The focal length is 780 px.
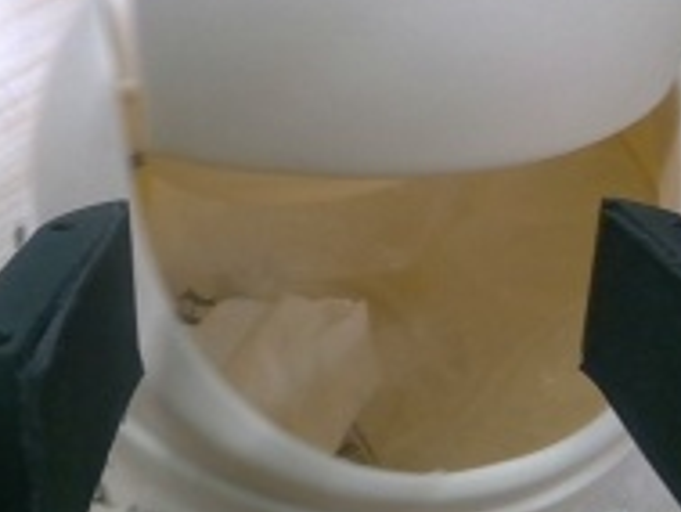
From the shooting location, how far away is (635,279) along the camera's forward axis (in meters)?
0.094

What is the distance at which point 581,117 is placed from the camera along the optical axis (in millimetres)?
145

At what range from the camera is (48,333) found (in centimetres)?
7.3

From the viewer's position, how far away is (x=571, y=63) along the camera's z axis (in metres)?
0.139

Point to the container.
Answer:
(390,484)
